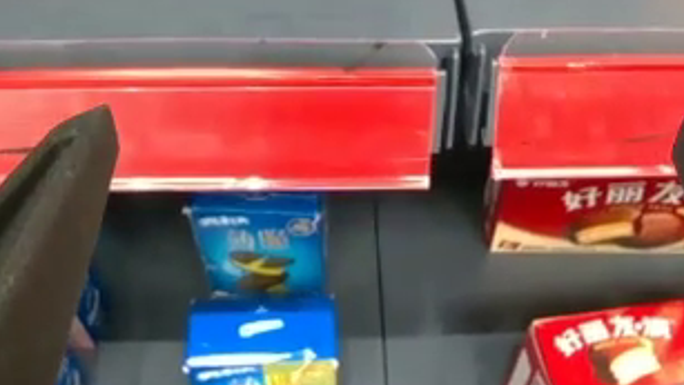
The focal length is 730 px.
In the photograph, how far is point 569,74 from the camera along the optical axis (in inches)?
9.22

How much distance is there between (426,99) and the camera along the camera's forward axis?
9.32 inches

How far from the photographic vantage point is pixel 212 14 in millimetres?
242

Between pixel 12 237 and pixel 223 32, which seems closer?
pixel 12 237

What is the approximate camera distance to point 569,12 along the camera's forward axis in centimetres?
24.1

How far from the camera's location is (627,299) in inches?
25.85

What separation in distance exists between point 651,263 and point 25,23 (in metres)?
0.601

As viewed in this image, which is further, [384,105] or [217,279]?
[217,279]

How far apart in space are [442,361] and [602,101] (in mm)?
425

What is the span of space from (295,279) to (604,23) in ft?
1.389

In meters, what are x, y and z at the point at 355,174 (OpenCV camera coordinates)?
(0.005, -0.006, 0.252)

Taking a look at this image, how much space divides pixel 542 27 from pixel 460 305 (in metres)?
0.450

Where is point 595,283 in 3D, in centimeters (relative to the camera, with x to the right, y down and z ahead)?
(23.2, 8.3, 66.7)

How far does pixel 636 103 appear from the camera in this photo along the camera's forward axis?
0.793ft

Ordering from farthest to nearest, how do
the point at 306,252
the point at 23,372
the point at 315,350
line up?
the point at 306,252
the point at 315,350
the point at 23,372

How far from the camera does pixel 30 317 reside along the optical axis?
0.292 feet

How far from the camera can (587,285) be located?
666mm

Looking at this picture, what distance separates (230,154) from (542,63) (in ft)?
0.354

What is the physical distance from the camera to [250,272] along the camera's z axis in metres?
0.616

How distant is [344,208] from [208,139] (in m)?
0.462

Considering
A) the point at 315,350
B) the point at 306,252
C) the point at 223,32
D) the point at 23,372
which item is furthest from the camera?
the point at 306,252

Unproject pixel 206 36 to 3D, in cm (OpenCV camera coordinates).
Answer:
(-4.4, -5.1, 23.5)

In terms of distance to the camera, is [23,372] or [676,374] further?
[676,374]
